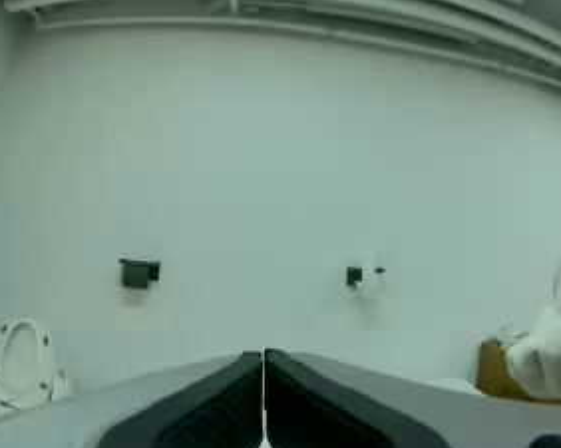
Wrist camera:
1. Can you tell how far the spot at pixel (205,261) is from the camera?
4.8 ft
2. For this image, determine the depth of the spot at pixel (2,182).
4.3 ft
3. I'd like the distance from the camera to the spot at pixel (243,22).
5.0 ft
